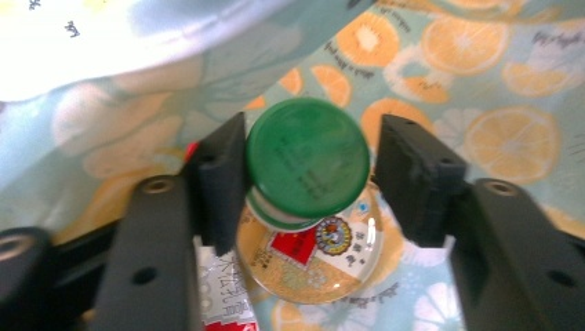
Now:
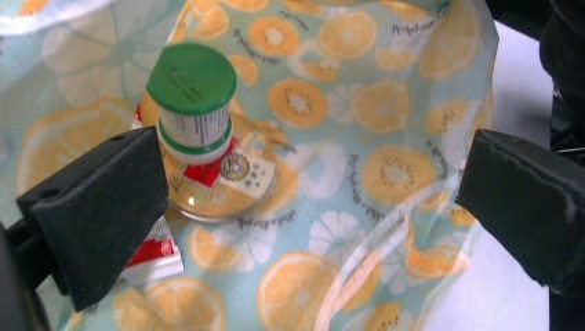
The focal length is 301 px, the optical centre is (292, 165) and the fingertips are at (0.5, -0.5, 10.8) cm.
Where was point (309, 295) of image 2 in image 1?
out of view
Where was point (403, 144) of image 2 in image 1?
[541, 199]
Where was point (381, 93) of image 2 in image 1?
[509, 125]
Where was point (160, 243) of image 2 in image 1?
[243, 326]
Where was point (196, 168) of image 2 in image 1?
[287, 238]
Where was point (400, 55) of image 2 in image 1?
[544, 76]
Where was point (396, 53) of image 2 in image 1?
[537, 71]
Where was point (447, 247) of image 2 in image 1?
out of view
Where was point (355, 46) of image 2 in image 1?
[473, 56]
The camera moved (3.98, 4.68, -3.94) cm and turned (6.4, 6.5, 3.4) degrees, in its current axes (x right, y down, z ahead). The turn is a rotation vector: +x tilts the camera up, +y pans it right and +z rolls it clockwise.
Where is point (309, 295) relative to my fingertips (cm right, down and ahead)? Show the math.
In image 1: out of view, so can't triangulate
Depth ≈ 17.3 cm
Right of the camera = (x − centre x) × depth / focal length = (309 − 292) × 17.3 / 301 = 1.0 cm
Down from the camera = (y − centre y) × depth / focal length = (295 − 165) × 17.3 / 301 = 7.5 cm
Offset = (right, down, depth) − fingertips = (1.0, 7.5, 17.3) − (0.5, -0.5, 10.8) = (0.5, 8.0, 6.5) cm
Would the fingertips close on that exact spot? no
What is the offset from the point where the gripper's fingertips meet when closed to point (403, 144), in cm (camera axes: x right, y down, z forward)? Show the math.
In image 1: (541, 199)
Lens distortion: small
With the camera's turn undone = (541, 199) rotated by (-6.4, -6.5, -3.4) degrees = (494, 216)
Disparity in x = 494 − 403 = 91 px
Pixels from centre = 494 − 292 = 202 px
Depth = (focal length × move right − pixels from centre × move ahead) / disparity = (301 × 3.98 − 202 × (-3.94)) / 91 = (1197.98 − (-795.88)) / 91 = 1993.86 / 91 = 21.9 cm
Right of the camera = (x − centre x) × depth / focal length = (403 − 292) × 21.9 / 301 = 8.1 cm
Down from the camera = (y − centre y) × depth / focal length = (144 − 165) × 21.9 / 301 = -1.5 cm
Offset = (right, down, depth) − fingertips = (8.1, -1.5, 21.9) − (0.5, -0.5, 10.8) = (7.6, -1.0, 11.1) cm
Would the fingertips close on that exact spot? no
